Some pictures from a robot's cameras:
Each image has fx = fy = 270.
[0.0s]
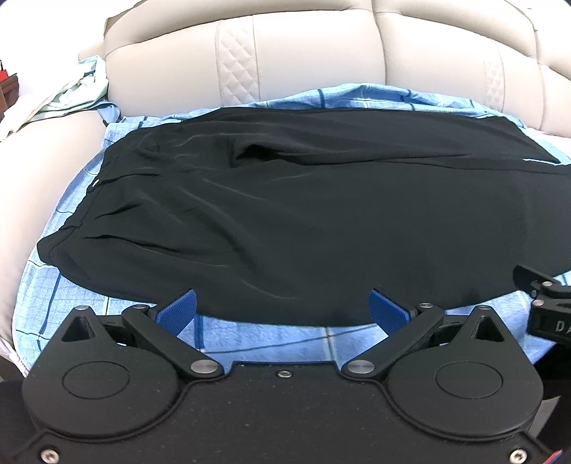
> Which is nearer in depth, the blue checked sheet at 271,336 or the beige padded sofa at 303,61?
The blue checked sheet
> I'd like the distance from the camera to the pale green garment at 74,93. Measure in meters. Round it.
0.43 m
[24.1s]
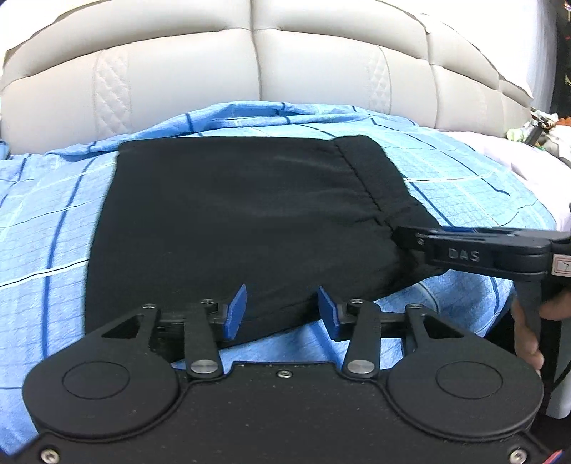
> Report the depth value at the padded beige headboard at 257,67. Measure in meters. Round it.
0.54 m
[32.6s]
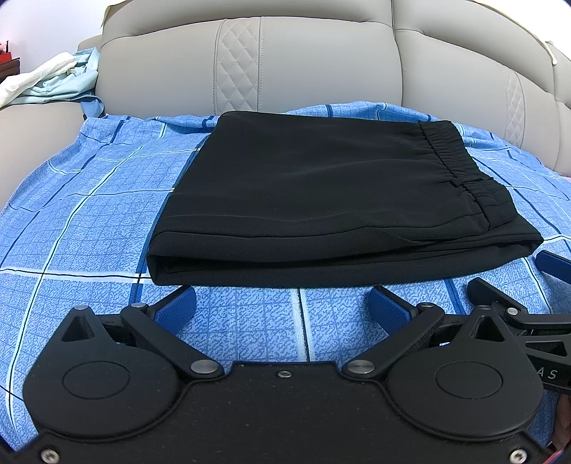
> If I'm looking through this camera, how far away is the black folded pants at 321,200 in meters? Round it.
0.18 m
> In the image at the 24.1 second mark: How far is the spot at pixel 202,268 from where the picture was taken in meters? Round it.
0.16 m
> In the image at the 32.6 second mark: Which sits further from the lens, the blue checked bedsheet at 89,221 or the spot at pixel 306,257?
The blue checked bedsheet at 89,221
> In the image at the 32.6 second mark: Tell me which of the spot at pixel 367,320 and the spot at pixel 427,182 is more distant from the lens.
The spot at pixel 427,182
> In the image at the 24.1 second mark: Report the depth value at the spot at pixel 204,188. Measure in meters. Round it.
0.22 m
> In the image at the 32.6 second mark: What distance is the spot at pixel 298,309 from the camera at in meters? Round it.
0.14 m
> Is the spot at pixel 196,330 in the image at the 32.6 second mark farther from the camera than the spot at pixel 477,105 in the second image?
No
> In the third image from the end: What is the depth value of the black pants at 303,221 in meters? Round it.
0.27 m
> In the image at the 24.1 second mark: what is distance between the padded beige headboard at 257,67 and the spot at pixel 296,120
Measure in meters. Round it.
0.17 m
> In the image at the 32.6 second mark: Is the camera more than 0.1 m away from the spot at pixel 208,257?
Yes
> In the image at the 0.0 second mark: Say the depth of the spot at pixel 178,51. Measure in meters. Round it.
0.46 m
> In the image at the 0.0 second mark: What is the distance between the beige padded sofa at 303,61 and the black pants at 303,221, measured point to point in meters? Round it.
0.40 m
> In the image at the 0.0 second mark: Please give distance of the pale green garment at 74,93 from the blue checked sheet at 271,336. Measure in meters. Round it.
0.68 m
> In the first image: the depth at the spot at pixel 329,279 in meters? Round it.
0.22 m
